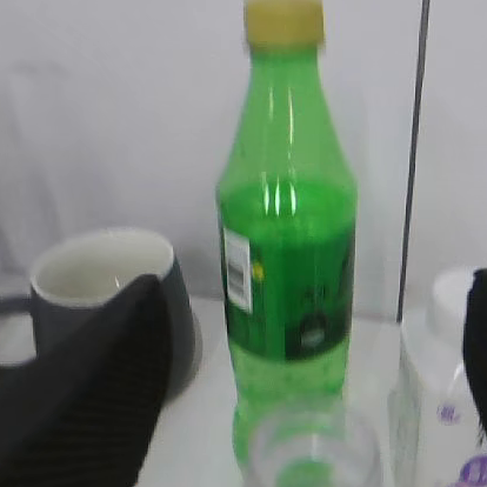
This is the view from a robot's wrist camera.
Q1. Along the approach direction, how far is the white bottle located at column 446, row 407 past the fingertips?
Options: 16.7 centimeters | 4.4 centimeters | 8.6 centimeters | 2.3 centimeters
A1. 8.6 centimeters

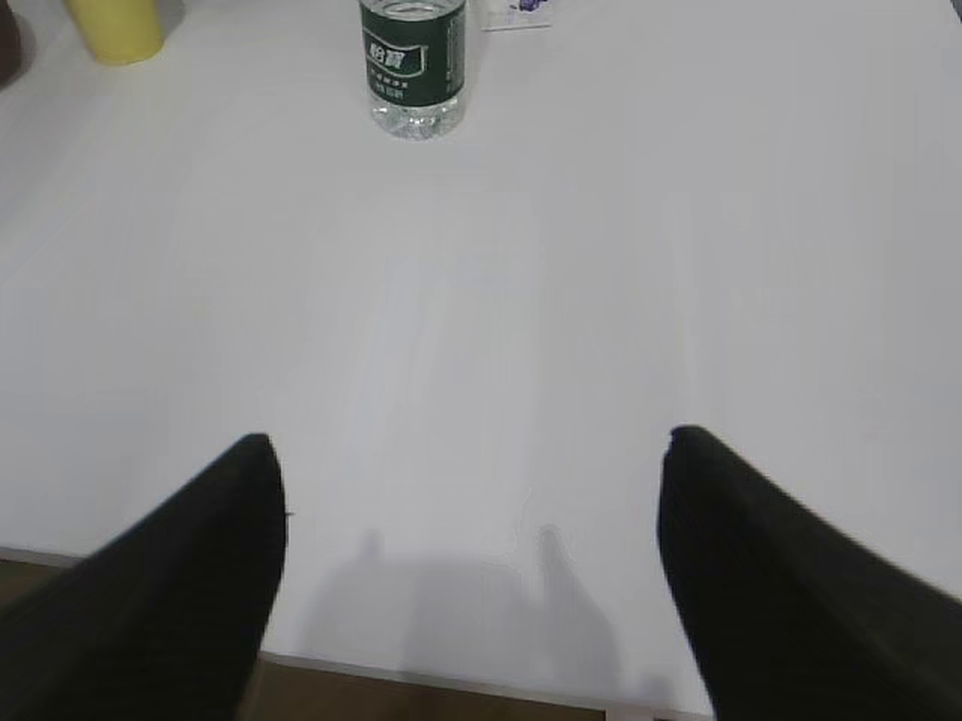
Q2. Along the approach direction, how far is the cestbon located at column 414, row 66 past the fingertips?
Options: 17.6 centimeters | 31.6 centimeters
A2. 31.6 centimeters

